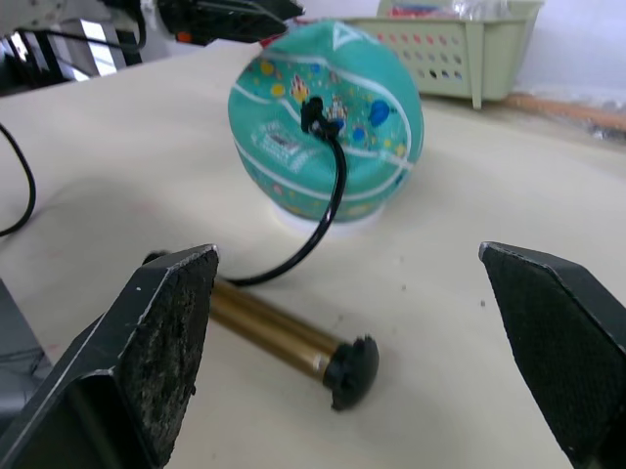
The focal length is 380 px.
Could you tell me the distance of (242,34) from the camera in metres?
0.300

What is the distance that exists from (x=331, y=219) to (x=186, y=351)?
0.210 metres

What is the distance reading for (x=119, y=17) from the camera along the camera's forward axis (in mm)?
298

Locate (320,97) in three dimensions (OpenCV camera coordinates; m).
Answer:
(0.006, -0.111, 0.318)

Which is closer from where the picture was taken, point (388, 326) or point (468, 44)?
point (388, 326)

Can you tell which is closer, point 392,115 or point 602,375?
point 602,375

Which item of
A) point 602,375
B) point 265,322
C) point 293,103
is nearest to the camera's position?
point 602,375

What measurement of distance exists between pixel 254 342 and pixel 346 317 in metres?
0.069

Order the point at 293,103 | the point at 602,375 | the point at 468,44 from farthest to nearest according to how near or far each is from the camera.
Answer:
the point at 468,44
the point at 293,103
the point at 602,375

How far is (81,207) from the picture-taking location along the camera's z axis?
1.311 feet

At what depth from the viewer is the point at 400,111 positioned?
0.287 m

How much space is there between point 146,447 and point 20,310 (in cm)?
31.0

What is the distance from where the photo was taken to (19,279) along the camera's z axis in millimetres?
321

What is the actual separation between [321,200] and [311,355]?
0.124 meters

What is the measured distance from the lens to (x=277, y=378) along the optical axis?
0.246 m

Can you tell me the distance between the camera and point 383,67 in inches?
11.50

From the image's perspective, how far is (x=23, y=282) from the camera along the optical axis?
1.046ft

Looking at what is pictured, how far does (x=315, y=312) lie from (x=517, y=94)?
18.90 inches

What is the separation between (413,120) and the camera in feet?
0.979

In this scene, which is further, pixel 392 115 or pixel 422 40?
pixel 422 40

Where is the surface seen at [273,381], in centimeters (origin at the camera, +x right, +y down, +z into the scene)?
(-2.6, 9.7, 24.4)

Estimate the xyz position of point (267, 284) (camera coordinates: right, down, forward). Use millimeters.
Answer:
(-37, 43, 307)
